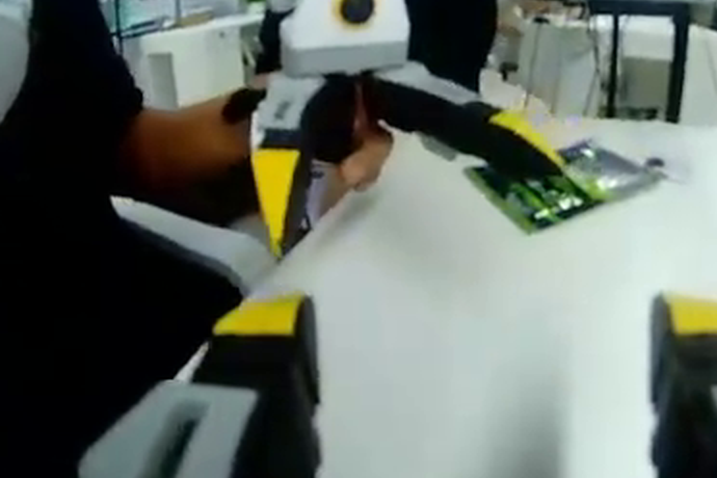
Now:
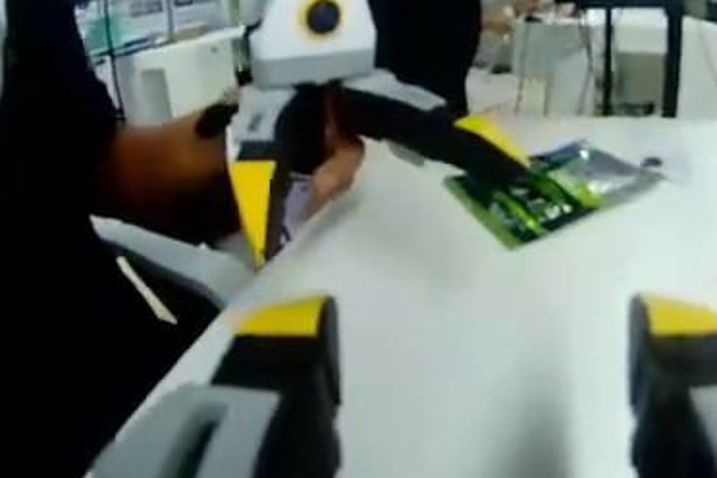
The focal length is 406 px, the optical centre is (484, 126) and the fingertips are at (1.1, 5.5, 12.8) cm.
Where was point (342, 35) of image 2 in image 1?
[375, 26]
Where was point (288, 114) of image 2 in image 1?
[315, 103]
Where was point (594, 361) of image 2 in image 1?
[596, 360]
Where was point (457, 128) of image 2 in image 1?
[492, 123]
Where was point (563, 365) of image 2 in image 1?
[565, 362]
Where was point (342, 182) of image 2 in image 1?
[369, 173]
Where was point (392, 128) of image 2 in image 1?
[422, 120]
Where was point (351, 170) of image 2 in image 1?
[379, 162]
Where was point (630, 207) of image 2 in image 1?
[635, 204]
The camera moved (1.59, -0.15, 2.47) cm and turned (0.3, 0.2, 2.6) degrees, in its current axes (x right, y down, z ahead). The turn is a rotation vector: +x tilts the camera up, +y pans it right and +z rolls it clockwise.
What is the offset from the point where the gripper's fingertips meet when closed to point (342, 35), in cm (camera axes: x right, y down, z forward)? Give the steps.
Same point in image 1: (375, 26)
Lens distortion: too large to triangulate
Estimated depth ≈ 23.5 cm
Right of the camera ≈ -8.8 cm
Down from the camera ≈ -5.6 cm
Offset = (right, down, depth) − fingertips = (-8.8, -5.6, 23.5) − (1.1, 5.5, 12.8) = (-9.9, -11.1, 10.7) cm
Between the fingers? no
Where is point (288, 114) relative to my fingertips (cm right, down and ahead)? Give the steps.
Same point in image 1: (315, 103)
Lens distortion: too large to triangulate
Estimated depth ≈ 22.2 cm
Right of the camera ≈ -11.7 cm
Down from the camera ≈ -0.7 cm
Offset = (right, down, depth) − fingertips = (-11.7, -0.7, 22.2) − (1.1, 5.5, 12.8) = (-12.8, -6.2, 9.4) cm
Between the fingers? no
